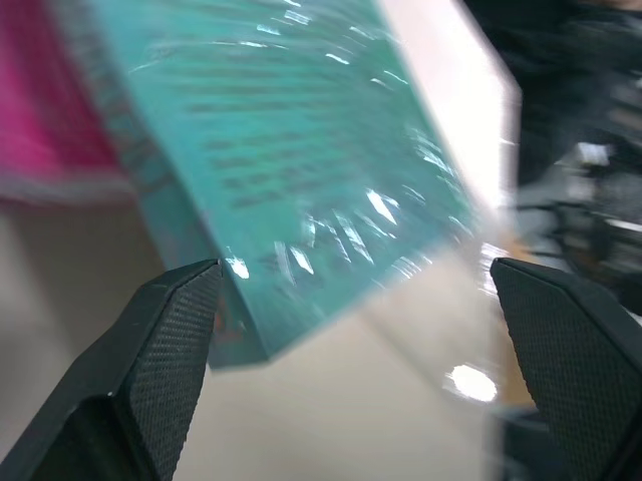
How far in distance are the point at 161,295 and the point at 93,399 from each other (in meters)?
0.02

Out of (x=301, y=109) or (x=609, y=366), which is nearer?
(x=609, y=366)

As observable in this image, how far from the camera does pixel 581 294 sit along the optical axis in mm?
72

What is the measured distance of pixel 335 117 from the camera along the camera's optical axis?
0.17 metres

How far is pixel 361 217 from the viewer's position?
154 millimetres

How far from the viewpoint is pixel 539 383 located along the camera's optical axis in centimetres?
8.0

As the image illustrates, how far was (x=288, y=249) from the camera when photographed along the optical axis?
0.410ft

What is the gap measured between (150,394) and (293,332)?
0.06 metres

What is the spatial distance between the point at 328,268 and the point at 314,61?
0.10 m

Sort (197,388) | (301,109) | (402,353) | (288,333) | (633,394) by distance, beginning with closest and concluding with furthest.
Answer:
(633,394)
(197,388)
(288,333)
(301,109)
(402,353)

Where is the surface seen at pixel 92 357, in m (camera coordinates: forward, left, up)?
(0.061, 0.036, -0.018)

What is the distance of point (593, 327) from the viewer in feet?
0.21

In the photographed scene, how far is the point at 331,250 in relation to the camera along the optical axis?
13.8cm

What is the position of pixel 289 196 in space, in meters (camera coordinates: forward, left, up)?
(0.134, 0.011, 0.016)

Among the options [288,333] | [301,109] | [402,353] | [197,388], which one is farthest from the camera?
[402,353]

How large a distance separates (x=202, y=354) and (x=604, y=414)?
7.5 cm

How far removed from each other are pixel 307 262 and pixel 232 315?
0.100ft

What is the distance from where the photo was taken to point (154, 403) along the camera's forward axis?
2.49 inches

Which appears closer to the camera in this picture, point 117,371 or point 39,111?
point 117,371

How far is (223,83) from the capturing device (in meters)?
0.13

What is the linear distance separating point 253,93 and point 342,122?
0.04 meters

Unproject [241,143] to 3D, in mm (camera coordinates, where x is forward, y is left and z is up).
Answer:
(129, 26, 33)

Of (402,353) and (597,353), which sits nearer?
(597,353)
